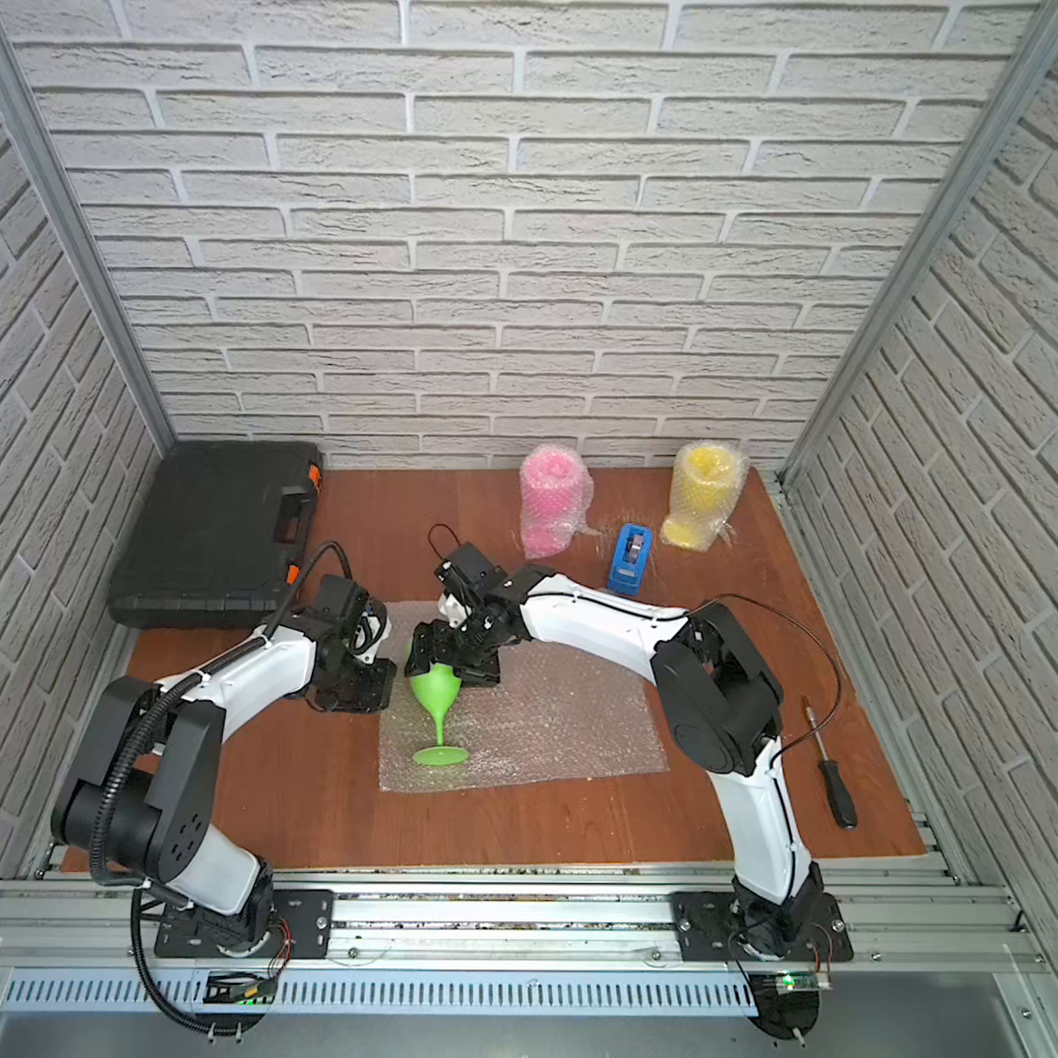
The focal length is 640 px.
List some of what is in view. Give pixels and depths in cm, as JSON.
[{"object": "yellow plastic wine glass", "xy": [702, 491], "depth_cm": 99.2}, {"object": "black plastic tool case", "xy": [214, 539], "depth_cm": 103.0}]
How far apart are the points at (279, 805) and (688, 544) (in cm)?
77.2
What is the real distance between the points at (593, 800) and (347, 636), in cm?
39.8
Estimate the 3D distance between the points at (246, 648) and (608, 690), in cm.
56.1
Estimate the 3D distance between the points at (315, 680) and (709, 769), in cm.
39.1
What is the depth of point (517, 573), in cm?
74.3
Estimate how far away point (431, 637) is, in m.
0.854
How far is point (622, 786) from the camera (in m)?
0.860
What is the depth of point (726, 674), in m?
0.588
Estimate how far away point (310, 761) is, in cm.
88.4
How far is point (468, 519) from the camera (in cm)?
115.4
